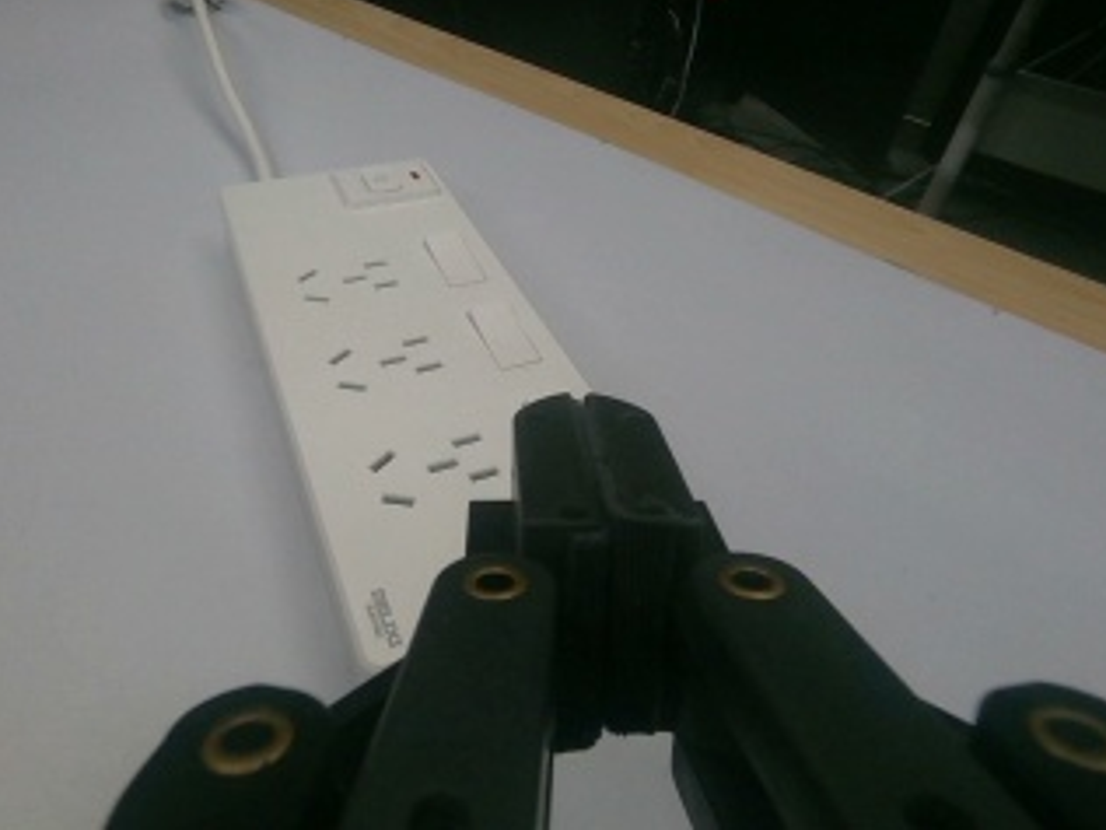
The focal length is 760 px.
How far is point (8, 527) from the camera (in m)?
0.20
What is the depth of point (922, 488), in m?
0.24
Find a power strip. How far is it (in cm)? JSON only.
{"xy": [411, 348], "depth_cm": 23.0}
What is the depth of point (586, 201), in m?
0.35
